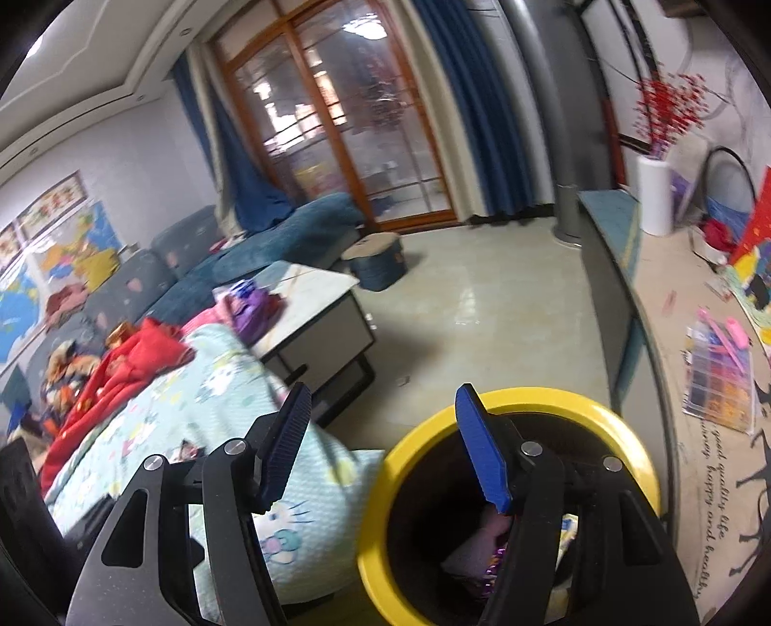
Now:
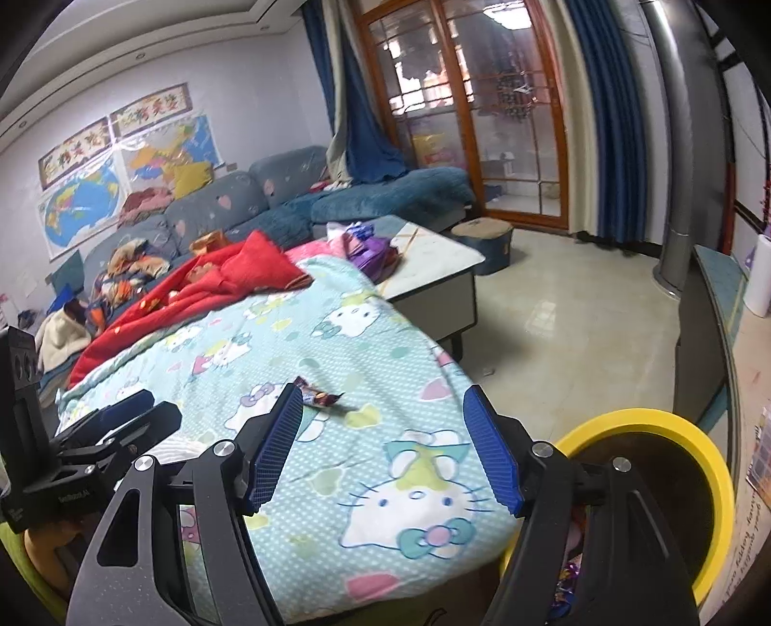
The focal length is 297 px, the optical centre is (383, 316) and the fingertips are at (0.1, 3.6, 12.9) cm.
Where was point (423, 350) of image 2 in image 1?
[264, 394]
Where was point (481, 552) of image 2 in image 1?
[318, 557]
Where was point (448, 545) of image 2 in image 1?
[282, 552]
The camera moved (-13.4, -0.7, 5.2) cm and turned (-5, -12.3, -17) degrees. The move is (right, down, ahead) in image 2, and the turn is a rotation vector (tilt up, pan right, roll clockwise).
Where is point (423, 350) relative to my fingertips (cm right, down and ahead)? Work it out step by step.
Same point in image 1: (264, 394)
Lens distortion: too large to triangulate
Depth by eye: about 32.1 cm
Right of the camera = (x - centre x) * depth / focal length = (423 - 383) * 32.1 / 297 = 4.3 cm
Down from the camera = (y - centre y) * depth / focal length = (350 - 316) * 32.1 / 297 = 3.7 cm
Offset = (right, down, depth) - fingertips = (4.3, 3.7, 32.1) - (0.1, 3.6, 12.9) = (4.2, 0.1, 19.2) cm
Would the fingertips close on that exact spot? no
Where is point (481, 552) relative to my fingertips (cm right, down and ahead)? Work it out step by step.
Same point in image 1: (318, 557)
Lens distortion: too large to triangulate
Depth by eye: about 15.0 cm
Right of the camera: about 6.9 cm
Down from the camera: about 16.7 cm
Offset = (right, down, depth) - fingertips = (6.9, 16.7, 15.0) - (0.1, 3.6, 12.9) = (6.8, 13.1, 2.1) cm
Would the fingertips close on that exact spot? no
